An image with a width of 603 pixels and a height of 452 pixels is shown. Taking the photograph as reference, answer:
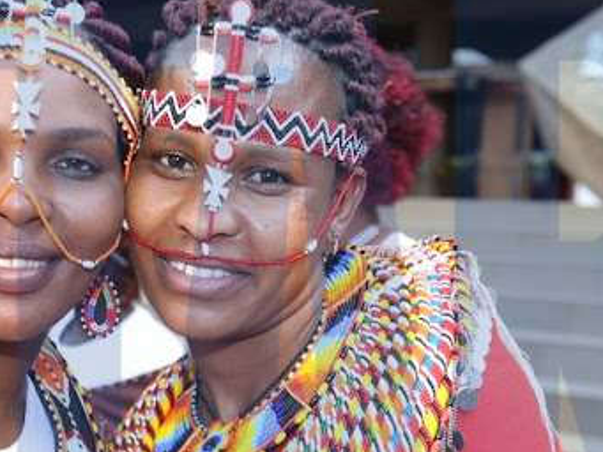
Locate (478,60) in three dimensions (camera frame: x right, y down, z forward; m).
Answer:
(1.94, -1.83, 11.50)

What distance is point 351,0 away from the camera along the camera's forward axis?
1.78 meters

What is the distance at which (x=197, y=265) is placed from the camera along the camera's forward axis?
163 cm

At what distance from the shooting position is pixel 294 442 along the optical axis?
1.64m

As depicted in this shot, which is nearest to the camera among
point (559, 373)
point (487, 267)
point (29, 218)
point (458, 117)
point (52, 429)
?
point (29, 218)

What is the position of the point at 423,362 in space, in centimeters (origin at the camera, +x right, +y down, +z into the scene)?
(19, 22, 160)

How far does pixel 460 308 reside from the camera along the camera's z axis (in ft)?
5.68

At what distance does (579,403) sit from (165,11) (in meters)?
3.10

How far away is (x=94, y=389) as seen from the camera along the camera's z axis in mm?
2406

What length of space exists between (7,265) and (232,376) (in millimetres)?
445

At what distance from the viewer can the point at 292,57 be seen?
65.3 inches

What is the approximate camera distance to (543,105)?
288 inches

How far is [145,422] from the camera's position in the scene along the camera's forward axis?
6.24ft

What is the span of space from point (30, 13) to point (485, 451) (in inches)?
39.8

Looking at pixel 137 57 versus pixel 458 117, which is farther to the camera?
pixel 458 117

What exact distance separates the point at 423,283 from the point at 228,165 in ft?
1.35

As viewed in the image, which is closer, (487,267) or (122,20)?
(122,20)

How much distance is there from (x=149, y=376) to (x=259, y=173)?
0.95 m

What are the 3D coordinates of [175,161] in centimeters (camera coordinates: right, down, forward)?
(-21, -11, 166)

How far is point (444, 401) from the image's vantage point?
1.55m

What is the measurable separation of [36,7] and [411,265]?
2.61ft

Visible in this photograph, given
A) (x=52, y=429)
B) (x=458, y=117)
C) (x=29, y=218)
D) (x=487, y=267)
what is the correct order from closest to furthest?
(x=29, y=218) → (x=52, y=429) → (x=487, y=267) → (x=458, y=117)

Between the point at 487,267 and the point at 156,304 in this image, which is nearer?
the point at 156,304
